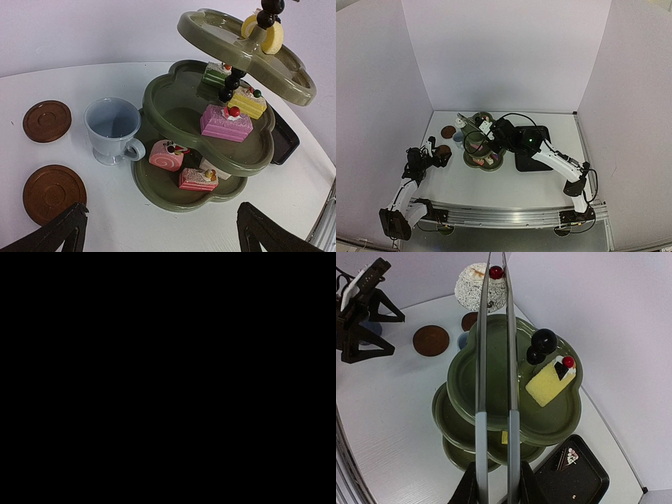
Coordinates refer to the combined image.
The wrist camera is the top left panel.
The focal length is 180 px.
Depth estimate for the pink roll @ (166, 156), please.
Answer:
11.8 inches.
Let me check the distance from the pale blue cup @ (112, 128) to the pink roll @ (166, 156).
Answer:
4.2 inches.
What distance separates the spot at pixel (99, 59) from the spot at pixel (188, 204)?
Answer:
19.0 inches.
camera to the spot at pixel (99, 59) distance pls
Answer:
20.5 inches.
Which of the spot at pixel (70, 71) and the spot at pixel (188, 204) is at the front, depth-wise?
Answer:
The spot at pixel (188, 204).
